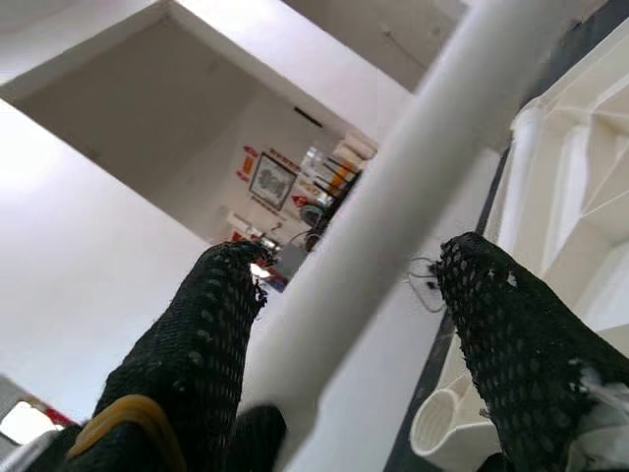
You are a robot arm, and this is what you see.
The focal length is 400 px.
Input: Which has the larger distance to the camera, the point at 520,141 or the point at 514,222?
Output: point at 520,141
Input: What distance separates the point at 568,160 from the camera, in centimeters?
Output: 44.7
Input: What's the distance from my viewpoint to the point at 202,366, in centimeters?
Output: 6.1
